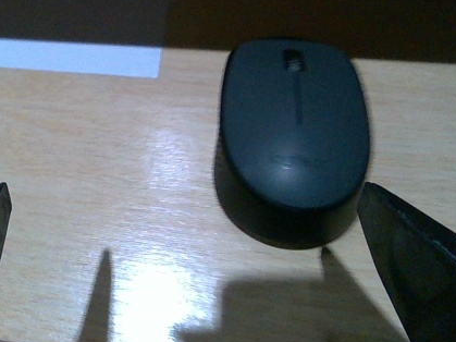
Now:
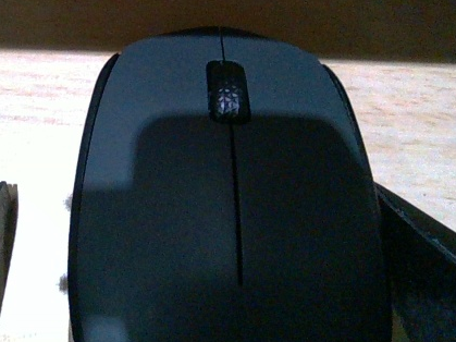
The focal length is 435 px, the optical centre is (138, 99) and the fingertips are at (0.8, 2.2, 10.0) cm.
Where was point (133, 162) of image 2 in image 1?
[248, 88]
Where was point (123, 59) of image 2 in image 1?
[240, 48]
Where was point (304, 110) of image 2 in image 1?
[333, 70]
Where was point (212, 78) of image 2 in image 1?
[286, 56]
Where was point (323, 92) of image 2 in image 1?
[344, 63]
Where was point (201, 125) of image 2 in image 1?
[281, 74]
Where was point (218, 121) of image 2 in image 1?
[289, 72]
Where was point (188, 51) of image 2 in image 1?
[274, 45]
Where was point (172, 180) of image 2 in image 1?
[268, 94]
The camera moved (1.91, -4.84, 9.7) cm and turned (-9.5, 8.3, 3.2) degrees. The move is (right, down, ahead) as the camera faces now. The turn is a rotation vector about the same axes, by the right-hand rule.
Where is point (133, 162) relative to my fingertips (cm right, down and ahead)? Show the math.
In image 1: (248, 88)
Lens distortion: small
Without the rotation = (248, 88) rotated by (9.5, -8.3, -3.2) degrees = (181, 12)
Shift in y = 12 − 162 = -150 px
Pixels from centre = 12 − 99 = -87 px
Depth = (focal length × move down − pixels from centre × move ahead) / shift = (435 × (-4.84) − (-87) × 9.7) / (-150) = (-2105.4 − (-843.9)) / (-150) = -1261.5 / (-150) = 8.4 cm
Right of the camera = (x − centre x) × depth / focal length = (133 − 138) × 8.4 / 435 = -0.1 cm
Down from the camera = (y − centre y) × depth / focal length = (162 − 99) × 8.4 / 435 = 1.2 cm
From the fingertips = (right, down, depth) − fingertips = (-0.1, 1.2, 8.4) − (0.8, 2.2, 10.0) = (-0.9, -1.0, -1.6) cm
Would closing now pinch that exact spot? maybe
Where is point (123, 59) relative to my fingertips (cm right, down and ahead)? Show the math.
In image 1: (240, 48)
Lens distortion: small
Without the rotation = (240, 48) rotated by (9.5, -8.3, -3.2) degrees = (172, -29)
Shift in y = -29 − 59 = -88 px
Pixels from centre = -29 − 99 = -128 px
Depth = (focal length × move down − pixels from centre × move ahead) / shift = (435 × (-4.84) − (-128) × 9.7) / (-88) = (-2105.4 − (-1241.6)) / (-88) = -863.8 / (-88) = 9.8 cm
Right of the camera = (x − centre x) × depth / focal length = (123 − 138) × 9.8 / 435 = -0.3 cm
Down from the camera = (y − centre y) × depth / focal length = (59 − 99) × 9.8 / 435 = -0.9 cm
From the fingertips = (right, down, depth) − fingertips = (-0.3, -0.9, 9.8) − (0.8, 2.2, 10.0) = (-1.1, -3.1, -0.2) cm
Would closing now pinch that exact spot? no
